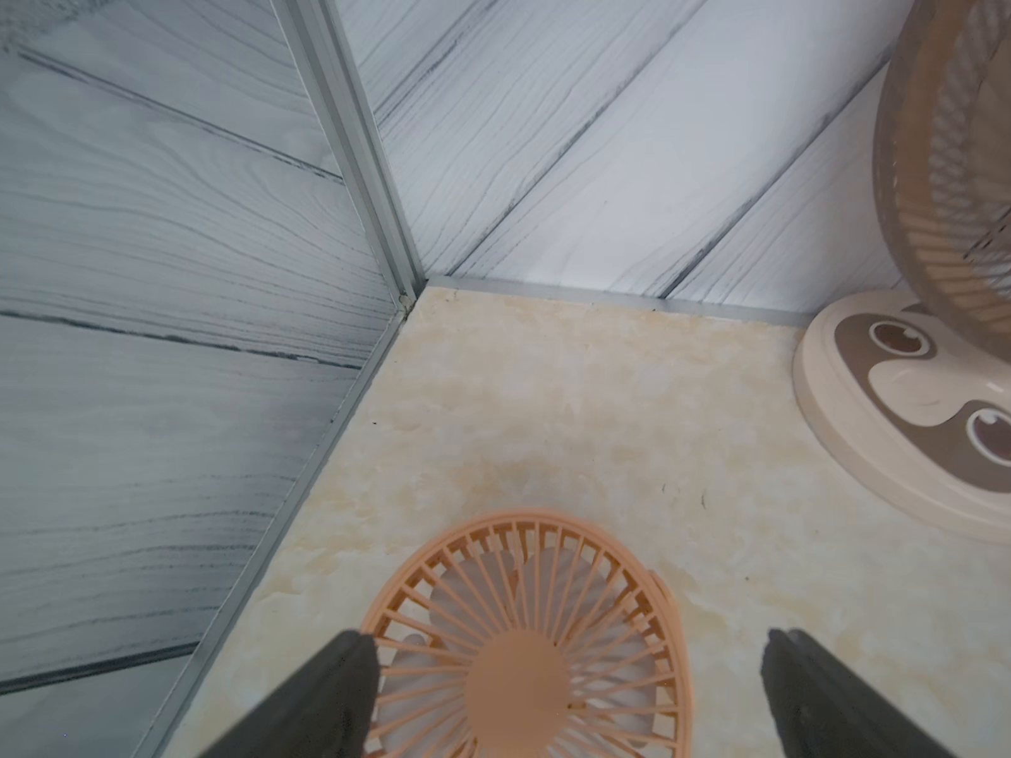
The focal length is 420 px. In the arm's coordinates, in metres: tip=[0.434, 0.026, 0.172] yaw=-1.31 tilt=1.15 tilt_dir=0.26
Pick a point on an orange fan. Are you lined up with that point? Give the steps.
Orange fan: at (527, 590)
Where the gripper would land, going straight down: (551, 672)
Offset right in the picture ≈ -0.009 m
Offset up in the picture ≈ 0.026 m
Picture right, in the arm's axes = (cos(yaw), sin(yaw)) = (cos(-1.31), sin(-1.31)) = (0.258, -0.966)
Picture up, in the arm's axes = (-sin(yaw), cos(yaw)) = (0.966, 0.258)
Move = offset right × picture right + offset up × picture up = -0.009 × (0.258, -0.966) + 0.026 × (0.966, 0.258) = (0.023, 0.015) m
Goal = tip + move = (0.434, 0.026) + (0.023, 0.015) = (0.457, 0.041) m
Length of the move = √(0.023² + 0.015²) = 0.027 m
Lined up (within 0.02 m)? 0.027 ≥ 0.02, so no
